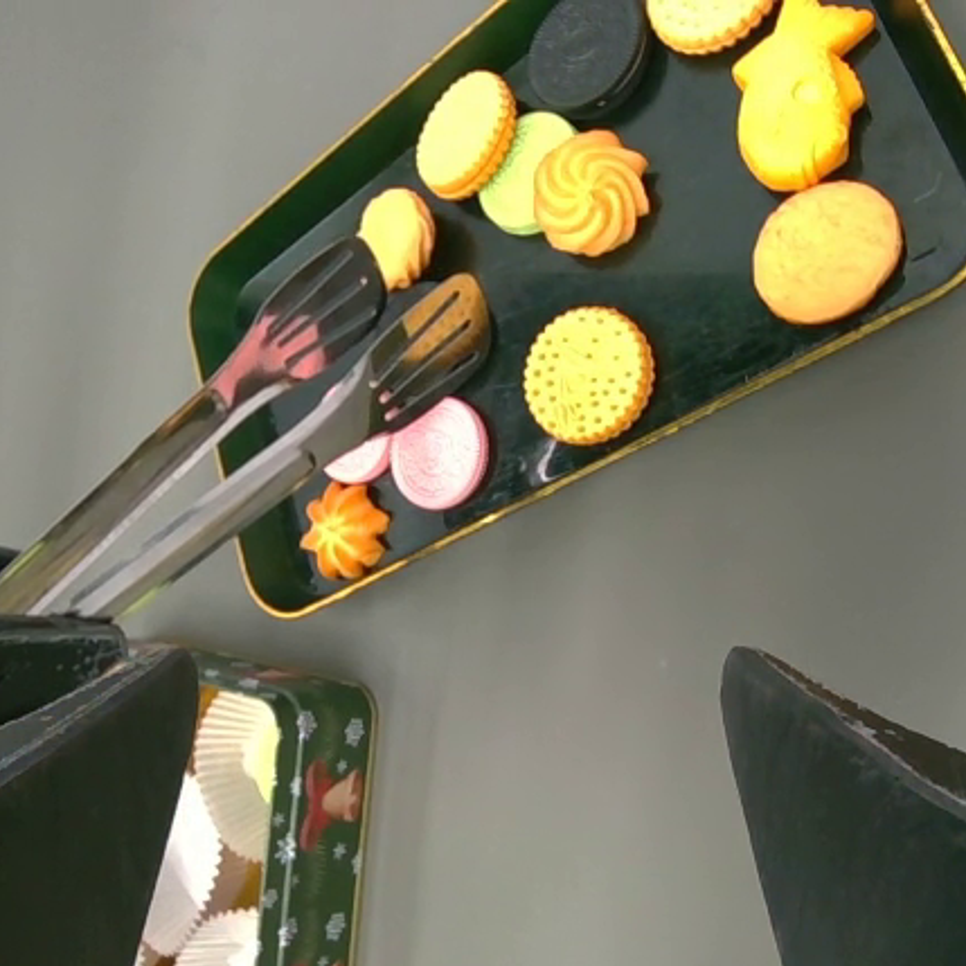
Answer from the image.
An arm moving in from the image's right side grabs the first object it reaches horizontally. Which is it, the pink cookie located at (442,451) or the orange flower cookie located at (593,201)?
the orange flower cookie
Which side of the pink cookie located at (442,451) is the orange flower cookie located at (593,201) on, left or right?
right
